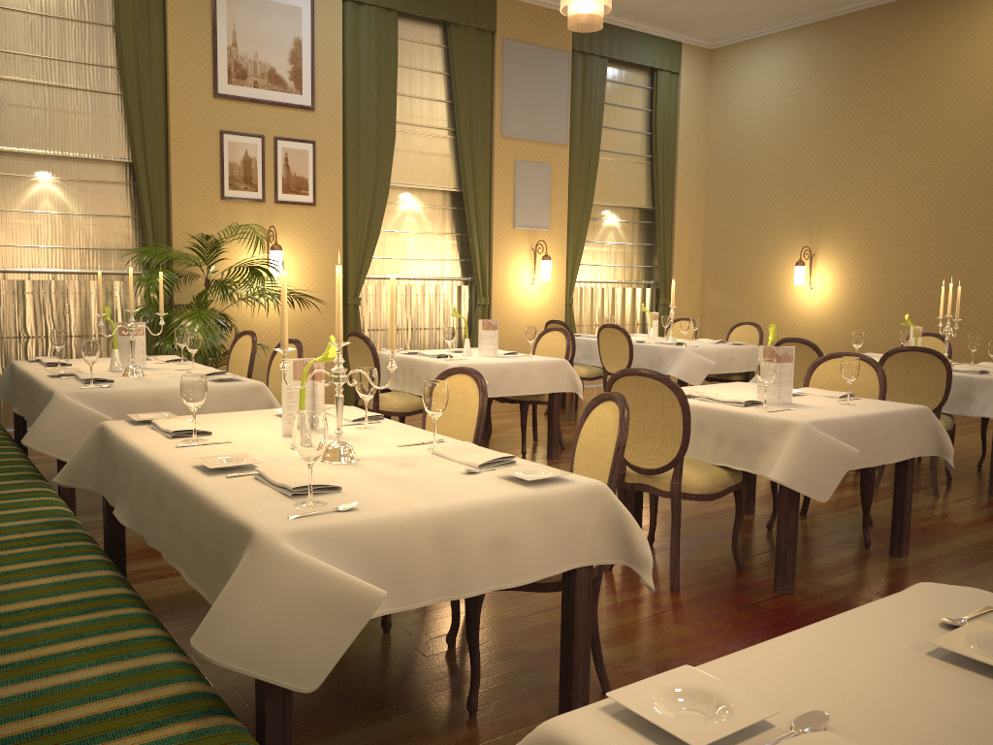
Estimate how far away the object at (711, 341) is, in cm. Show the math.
Opposite edges: (695, 342), (726, 341)
Physical size ~ 30.0 cm
Size in the image = sqrt((726 - 695)**2 + (342 - 341)**2) = 31 px
Focal length ~ 860 px
Depth = focal length * physical size / size in the image = 860 * 30.0 / 31 = 832.3 cm
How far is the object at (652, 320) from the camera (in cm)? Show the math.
Opposite edges: (642, 303), (654, 337)
Physical size ~ 35.6 cm
Size in the image = sqrt((654 - 642)**2 + (337 - 303)**2) = 36 px
Depth = focal length * physical size / size in the image = 860 * 35.6 / 36 = 850.4 cm
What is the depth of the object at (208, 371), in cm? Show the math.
Opposite edges: (185, 371), (226, 373)
Physical size ~ 23.0 cm
Size in the image = sqrt((226 - 185)**2 + (373 - 371)**2) = 41 px
Depth = focal length * physical size / size in the image = 860 * 23.0 / 41 = 482.4 cm
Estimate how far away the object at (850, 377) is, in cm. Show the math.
Opposite edges: (850, 355), (847, 404)
Physical size ~ 23.4 cm
Size in the image = sqrt((850 - 847)**2 + (404 - 355)**2) = 49 px
Depth = focal length * physical size / size in the image = 860 * 23.4 / 49 = 410.7 cm
